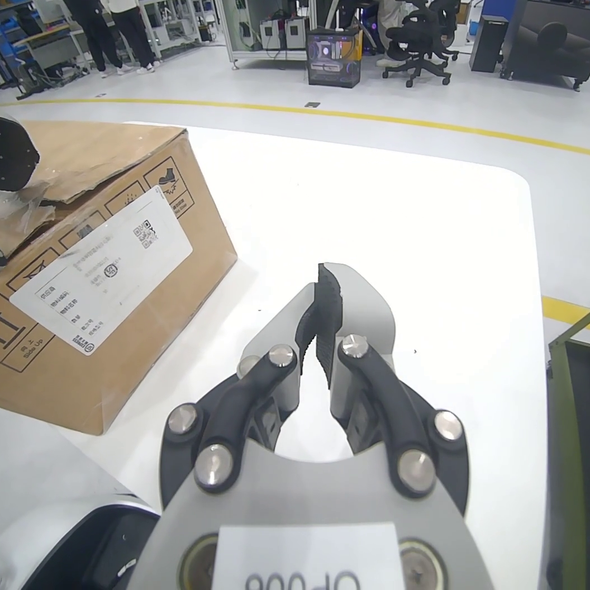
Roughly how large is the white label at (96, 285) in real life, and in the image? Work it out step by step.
Real size ≈ 12.2 cm
Edge pixels: (46, 328), (177, 218)
Size in pixels = sqrt((177 - 46)^2 + (328 - 218)^2) = 171 px
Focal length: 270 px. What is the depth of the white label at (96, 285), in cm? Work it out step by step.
Depth = focal length * real size / size in pixels = 270 * 12.2 / 171 = 19.3 cm
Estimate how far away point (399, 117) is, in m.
2.015
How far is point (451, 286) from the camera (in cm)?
30.9
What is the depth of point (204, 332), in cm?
28.8
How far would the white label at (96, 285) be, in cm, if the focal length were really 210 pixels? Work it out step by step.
Depth = focal length * real size / size in pixels = 210 * 12.2 / 171 = 15.0 cm
